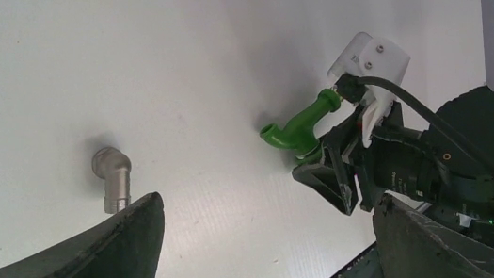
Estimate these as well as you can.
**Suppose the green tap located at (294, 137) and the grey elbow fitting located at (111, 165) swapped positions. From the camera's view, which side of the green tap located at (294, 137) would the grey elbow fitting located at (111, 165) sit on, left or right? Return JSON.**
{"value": "right"}

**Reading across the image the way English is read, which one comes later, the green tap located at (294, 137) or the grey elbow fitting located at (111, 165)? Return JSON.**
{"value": "the green tap"}

